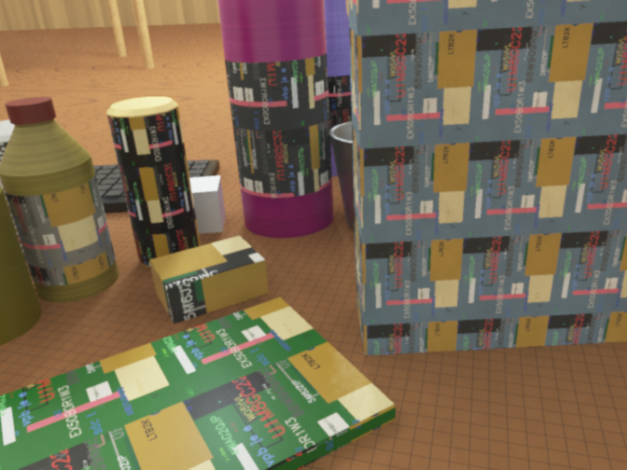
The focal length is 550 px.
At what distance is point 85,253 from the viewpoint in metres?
0.413

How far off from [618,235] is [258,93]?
0.282 m

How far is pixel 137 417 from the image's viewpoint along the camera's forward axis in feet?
0.951

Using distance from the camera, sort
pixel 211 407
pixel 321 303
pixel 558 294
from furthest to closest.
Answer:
pixel 321 303, pixel 558 294, pixel 211 407

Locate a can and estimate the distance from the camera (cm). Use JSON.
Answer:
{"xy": [154, 175], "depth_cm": 42.0}

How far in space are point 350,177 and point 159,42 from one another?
2.073 m

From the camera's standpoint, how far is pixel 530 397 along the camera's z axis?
29.9 centimetres

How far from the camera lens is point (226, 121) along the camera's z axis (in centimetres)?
93.0

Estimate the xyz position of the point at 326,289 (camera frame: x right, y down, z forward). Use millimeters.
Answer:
(10, 41, 415)

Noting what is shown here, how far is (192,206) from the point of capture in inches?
17.94

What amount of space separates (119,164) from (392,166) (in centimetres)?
23.6

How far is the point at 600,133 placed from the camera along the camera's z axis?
280mm

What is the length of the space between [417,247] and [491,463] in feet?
0.379

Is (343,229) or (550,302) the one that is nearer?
(550,302)

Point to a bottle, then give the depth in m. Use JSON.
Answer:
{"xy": [55, 205], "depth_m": 0.389}

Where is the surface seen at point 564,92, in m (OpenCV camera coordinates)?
(0.125, -0.071, 0.271)

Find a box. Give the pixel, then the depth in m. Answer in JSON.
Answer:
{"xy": [209, 278], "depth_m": 0.384}

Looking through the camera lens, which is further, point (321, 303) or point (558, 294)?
point (321, 303)

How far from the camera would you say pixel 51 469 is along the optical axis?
26.2 cm

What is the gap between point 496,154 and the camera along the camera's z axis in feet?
0.934
